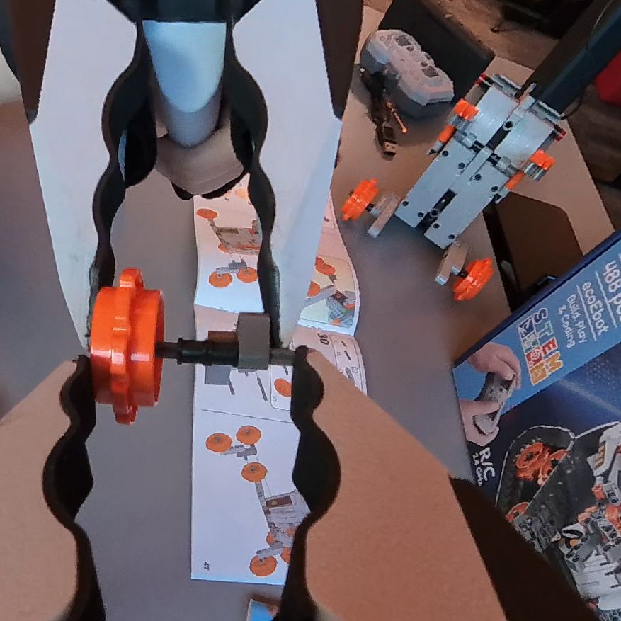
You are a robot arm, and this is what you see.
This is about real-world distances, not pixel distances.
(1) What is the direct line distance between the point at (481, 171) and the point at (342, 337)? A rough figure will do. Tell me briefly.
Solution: Roughly 18 centimeters.
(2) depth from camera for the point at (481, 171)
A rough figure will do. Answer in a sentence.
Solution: It's roughly 51 centimeters from the lens.
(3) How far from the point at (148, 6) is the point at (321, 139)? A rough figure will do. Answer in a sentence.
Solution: It comes to 7 centimeters.
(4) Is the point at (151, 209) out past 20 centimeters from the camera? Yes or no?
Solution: Yes.
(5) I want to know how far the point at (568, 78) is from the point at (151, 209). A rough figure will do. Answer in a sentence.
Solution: It's about 51 centimeters.
